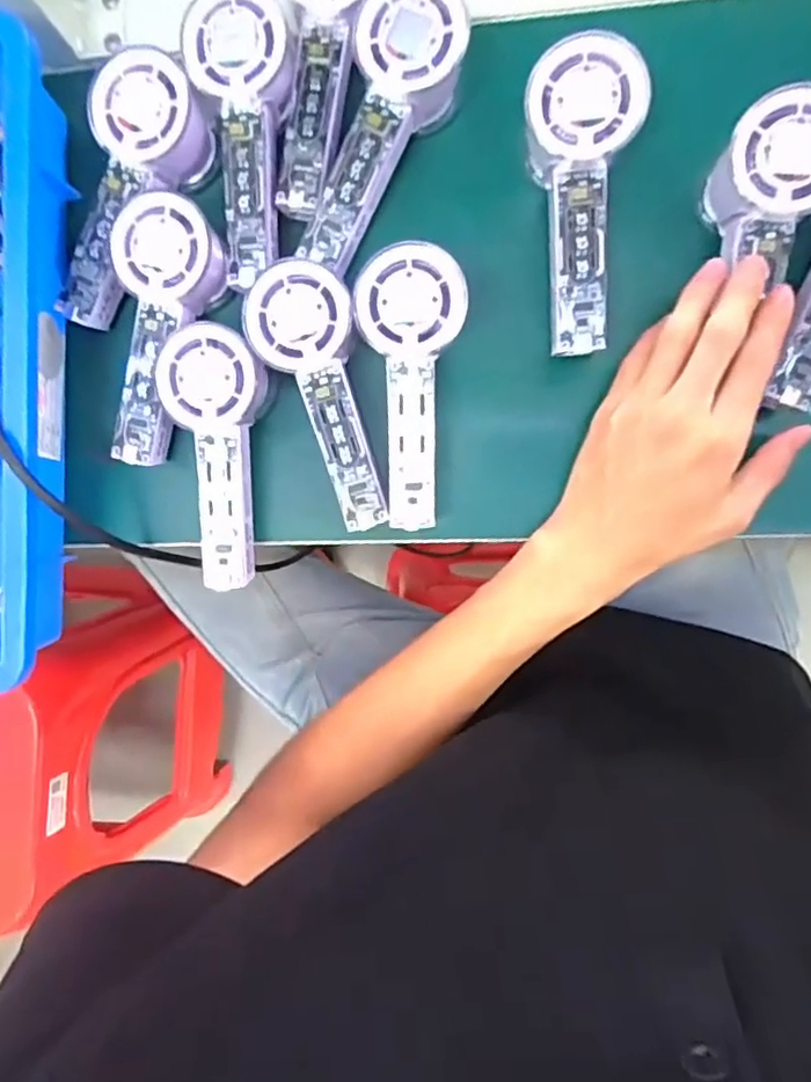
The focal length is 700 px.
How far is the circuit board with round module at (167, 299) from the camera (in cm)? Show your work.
Opposite edges: (164, 191), (164, 463)
Real size ≈ 15.7 cm
Apparent size = 463 − 191 = 272 px
Distance = focal length × real size ÷ apparent size = 700 × 15.7 ÷ 272 = 40.4 cm
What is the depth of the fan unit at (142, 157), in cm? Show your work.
Opposite edges: (144, 45), (106, 331)
Real size ≈ 17.1 cm
Apparent size = √((144 − 106)² + (331 − 45)²) = 289 px
Distance = focal length × real size ÷ apparent size = 700 × 17.1 ÷ 289 = 41.4 cm
